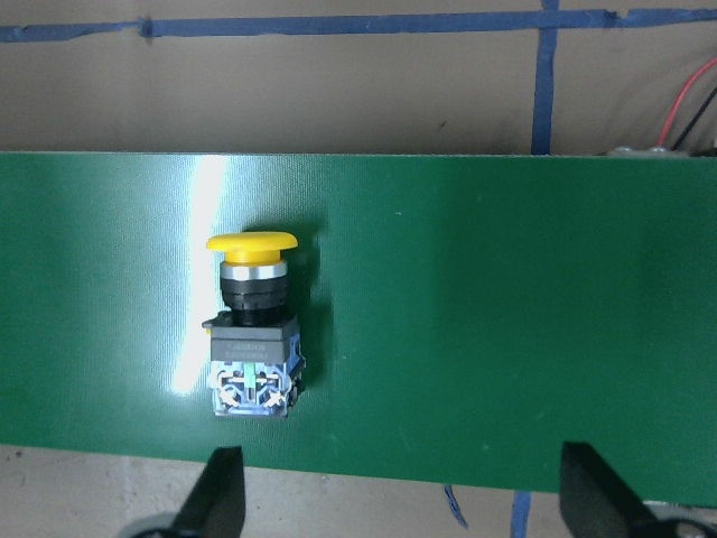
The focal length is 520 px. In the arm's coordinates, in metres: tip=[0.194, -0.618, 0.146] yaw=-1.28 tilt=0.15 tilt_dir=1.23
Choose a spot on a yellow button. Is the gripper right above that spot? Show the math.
Yellow button: at (248, 247)
Going straight down, the gripper lands at: (409, 388)
Offset right in the picture ≈ -0.067 m
Offset up in the picture ≈ 0.067 m
Picture right, in the arm's axes = (cos(yaw), sin(yaw)) = (cos(-1.28), sin(-1.28)) = (0.287, -0.958)
Picture up, in the arm's axes = (-sin(yaw), cos(yaw)) = (0.958, 0.287)
Move = offset right × picture right + offset up × picture up = -0.067 × (0.287, -0.958) + 0.067 × (0.958, 0.287) = (0.045, 0.083) m
New position = tip + move = (0.194, -0.618) + (0.045, 0.083) = (0.239, -0.535) m
Length of the move = √(0.045² + 0.083²) = 0.094 m
Lined up (within 0.02 m)? 0.094 ≥ 0.02, so no
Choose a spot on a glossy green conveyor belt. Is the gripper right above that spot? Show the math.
Glossy green conveyor belt: at (499, 308)
Going straight down, the gripper lands at: (409, 388)
Offset right in the picture ≈ 0.041 m
Offset up in the picture ≈ 0.038 m
Picture right, in the arm's axes = (cos(yaw), sin(yaw)) = (cos(-1.28), sin(-1.28)) = (0.287, -0.958)
Picture up, in the arm's axes = (-sin(yaw), cos(yaw)) = (0.958, 0.287)
Move = offset right × picture right + offset up × picture up = 0.041 × (0.287, -0.958) + 0.038 × (0.958, 0.287) = (0.048, -0.028) m
New position = tip + move = (0.194, -0.618) + (0.048, -0.028) = (0.242, -0.646) m
Length of the move = √(0.048² + (-0.028)²) = 0.056 m
Lined up (within 0.02 m)? 0.056 ≥ 0.02, so no
